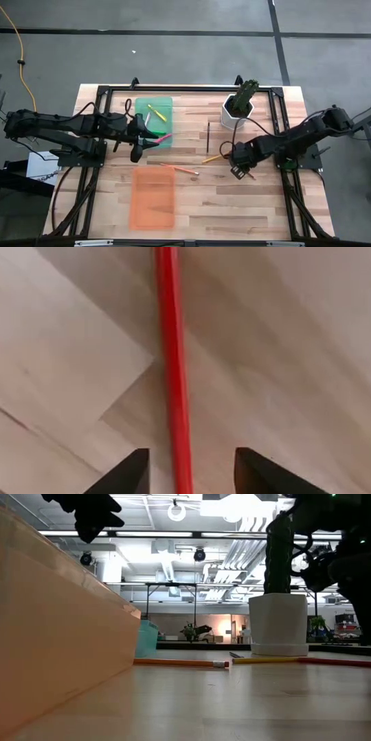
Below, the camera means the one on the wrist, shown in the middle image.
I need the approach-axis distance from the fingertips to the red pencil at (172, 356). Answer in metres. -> 0.031
